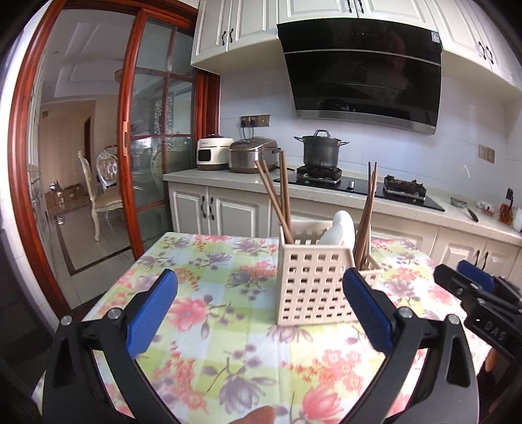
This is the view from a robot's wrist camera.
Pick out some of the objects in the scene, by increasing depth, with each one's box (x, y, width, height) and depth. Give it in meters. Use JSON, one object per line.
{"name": "beige plastic basket", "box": [277, 220, 106, 106], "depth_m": 0.239}
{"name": "brown wooden chopstick", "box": [280, 151, 11, 78], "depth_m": 0.288}
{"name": "black gas stove", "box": [288, 167, 157, 45], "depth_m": 0.757}
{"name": "black cooking pot", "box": [294, 129, 55, 39], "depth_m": 0.934}
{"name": "silver rice cooker", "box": [228, 137, 53, 36], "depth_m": 1.133}
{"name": "white rice cooker", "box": [196, 136, 38, 35], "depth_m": 1.260}
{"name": "white dining chair", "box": [78, 151, 45, 90], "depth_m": 1.971}
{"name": "white dining chair", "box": [96, 147, 22, 45], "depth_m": 2.488}

